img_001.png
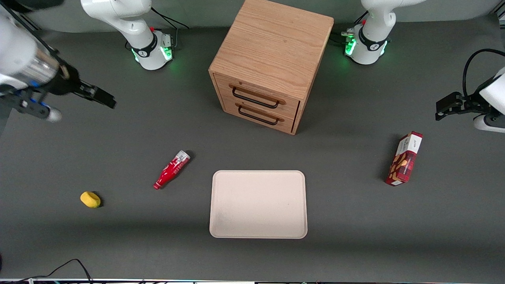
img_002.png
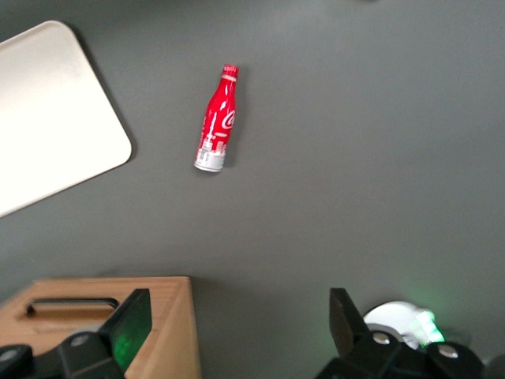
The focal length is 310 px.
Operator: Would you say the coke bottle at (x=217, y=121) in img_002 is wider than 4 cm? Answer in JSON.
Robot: {"result": true}
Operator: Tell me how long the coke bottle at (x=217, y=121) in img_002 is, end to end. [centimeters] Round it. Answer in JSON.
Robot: {"result_cm": 19}
